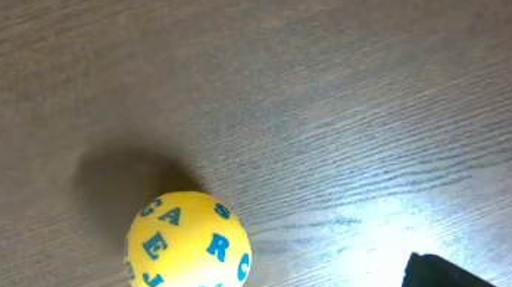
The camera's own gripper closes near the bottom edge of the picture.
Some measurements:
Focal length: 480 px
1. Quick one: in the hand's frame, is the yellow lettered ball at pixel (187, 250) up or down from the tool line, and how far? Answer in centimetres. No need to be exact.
9 cm down.
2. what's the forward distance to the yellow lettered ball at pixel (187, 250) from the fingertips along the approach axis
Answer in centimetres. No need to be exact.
11 cm.
